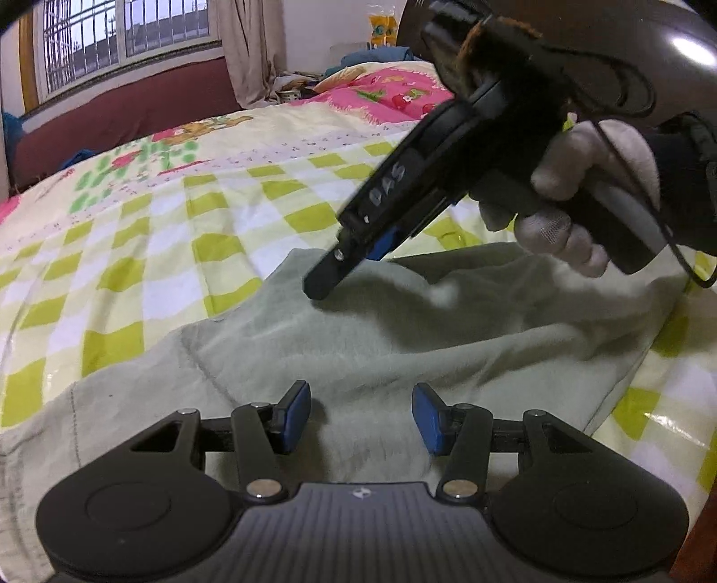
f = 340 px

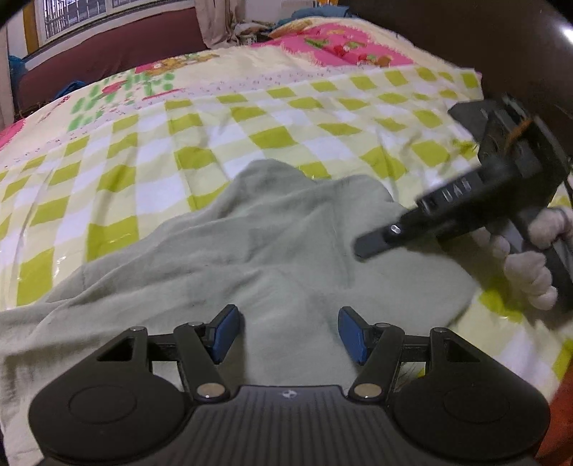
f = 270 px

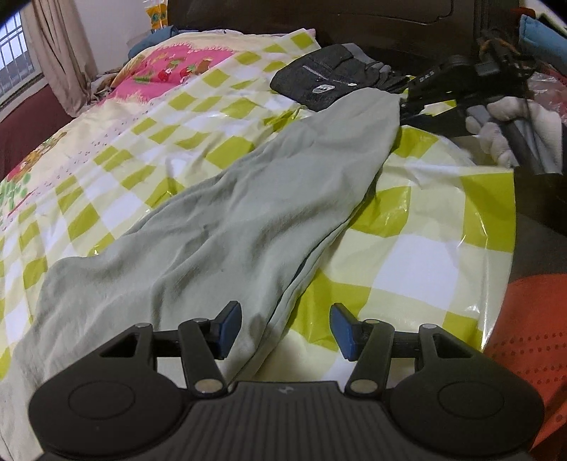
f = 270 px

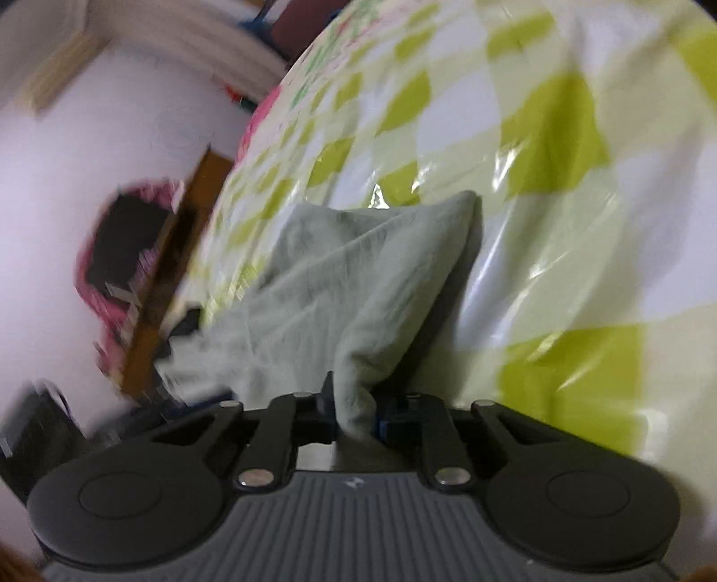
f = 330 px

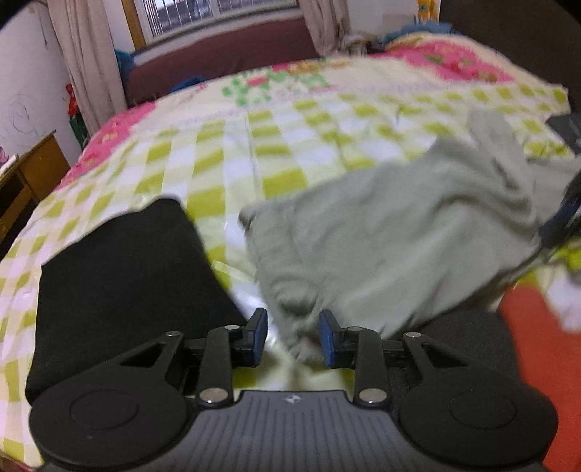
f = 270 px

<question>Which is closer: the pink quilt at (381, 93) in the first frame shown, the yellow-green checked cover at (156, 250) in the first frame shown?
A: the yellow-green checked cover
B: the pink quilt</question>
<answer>A</answer>
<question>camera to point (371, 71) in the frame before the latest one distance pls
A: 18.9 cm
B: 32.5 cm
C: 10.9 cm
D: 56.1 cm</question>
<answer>B</answer>
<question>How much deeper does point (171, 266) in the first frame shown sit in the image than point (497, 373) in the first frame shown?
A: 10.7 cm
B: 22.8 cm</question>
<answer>A</answer>
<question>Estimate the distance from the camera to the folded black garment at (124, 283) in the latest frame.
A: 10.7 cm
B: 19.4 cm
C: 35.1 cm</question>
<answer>B</answer>
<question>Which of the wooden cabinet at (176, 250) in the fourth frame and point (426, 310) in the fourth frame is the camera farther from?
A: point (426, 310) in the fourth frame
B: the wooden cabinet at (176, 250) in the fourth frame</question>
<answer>B</answer>
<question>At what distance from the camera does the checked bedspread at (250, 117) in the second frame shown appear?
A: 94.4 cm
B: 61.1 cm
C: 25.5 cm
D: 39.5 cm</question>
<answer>D</answer>
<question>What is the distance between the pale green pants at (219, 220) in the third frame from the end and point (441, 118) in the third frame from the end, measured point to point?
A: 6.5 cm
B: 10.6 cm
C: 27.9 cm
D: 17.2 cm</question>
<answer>C</answer>
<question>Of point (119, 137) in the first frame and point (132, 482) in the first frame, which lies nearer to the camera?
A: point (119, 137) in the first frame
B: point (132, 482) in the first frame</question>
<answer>B</answer>
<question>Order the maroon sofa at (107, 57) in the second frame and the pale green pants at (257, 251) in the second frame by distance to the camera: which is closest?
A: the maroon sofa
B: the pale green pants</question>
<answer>B</answer>
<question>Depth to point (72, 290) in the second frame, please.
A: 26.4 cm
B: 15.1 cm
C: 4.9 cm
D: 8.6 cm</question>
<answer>B</answer>
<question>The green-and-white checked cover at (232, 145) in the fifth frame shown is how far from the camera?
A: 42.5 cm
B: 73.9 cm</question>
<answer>A</answer>
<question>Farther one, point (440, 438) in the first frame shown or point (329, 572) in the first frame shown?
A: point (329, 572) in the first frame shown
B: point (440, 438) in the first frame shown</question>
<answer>B</answer>
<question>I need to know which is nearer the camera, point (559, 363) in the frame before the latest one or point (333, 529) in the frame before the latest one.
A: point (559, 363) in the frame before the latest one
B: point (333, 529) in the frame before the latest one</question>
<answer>B</answer>
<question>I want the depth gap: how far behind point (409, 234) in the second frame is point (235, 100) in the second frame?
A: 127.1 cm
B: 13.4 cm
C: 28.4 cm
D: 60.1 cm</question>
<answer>C</answer>
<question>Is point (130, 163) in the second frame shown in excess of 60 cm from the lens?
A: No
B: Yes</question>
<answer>A</answer>
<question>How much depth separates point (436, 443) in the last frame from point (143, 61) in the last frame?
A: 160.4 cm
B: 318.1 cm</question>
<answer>A</answer>
